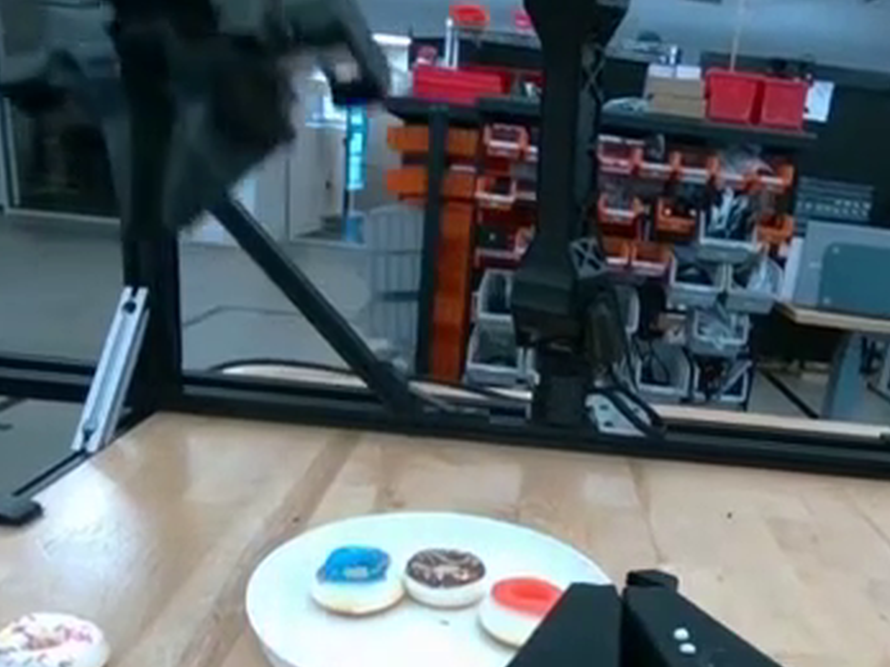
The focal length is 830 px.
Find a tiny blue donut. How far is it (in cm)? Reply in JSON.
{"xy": [357, 563], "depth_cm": 45.9}
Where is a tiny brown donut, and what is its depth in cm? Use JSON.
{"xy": [442, 570], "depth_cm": 47.5}
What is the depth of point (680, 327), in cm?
212.2
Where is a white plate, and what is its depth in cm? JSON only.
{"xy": [396, 665], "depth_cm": 39.6}
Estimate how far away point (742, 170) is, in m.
2.00
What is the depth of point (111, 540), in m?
0.50
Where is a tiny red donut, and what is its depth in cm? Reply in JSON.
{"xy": [527, 596], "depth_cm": 44.6}
